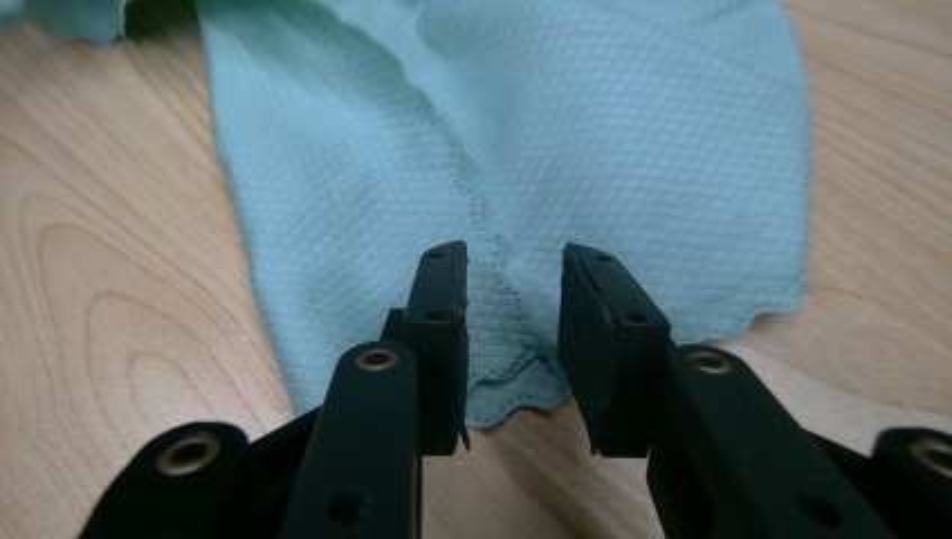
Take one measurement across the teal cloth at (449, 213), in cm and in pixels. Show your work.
Actual size ≈ 13.2 cm
Endpoints: (239, 213), (807, 213)
Size in the image = 807 − 239 = 568 px
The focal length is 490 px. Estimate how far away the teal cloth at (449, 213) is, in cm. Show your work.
Distance = focal length × actual size / size in the image = 490 × 13.2 / 568 = 11.4 cm
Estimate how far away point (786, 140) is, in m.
0.107
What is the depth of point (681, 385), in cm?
6.4
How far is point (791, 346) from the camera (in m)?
0.109
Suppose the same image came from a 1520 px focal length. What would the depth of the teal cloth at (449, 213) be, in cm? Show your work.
Distance = focal length × actual size / size in the image = 1520 × 13.2 / 568 = 35.3 cm
